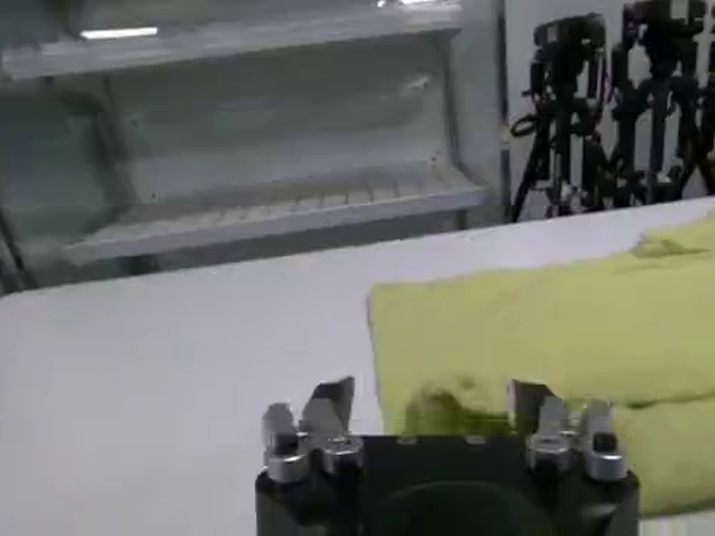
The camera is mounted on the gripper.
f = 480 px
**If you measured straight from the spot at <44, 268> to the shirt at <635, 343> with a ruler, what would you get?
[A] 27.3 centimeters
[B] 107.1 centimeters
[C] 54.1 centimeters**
[B] 107.1 centimeters

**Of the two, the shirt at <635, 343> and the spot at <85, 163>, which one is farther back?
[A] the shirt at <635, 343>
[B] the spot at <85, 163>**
[B] the spot at <85, 163>

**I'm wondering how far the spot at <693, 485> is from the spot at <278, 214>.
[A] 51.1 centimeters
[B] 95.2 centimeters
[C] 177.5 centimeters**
[B] 95.2 centimeters

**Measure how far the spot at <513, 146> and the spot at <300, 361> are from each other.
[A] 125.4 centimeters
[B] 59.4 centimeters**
[A] 125.4 centimeters

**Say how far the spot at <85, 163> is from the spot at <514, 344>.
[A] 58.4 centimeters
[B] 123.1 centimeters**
[B] 123.1 centimeters

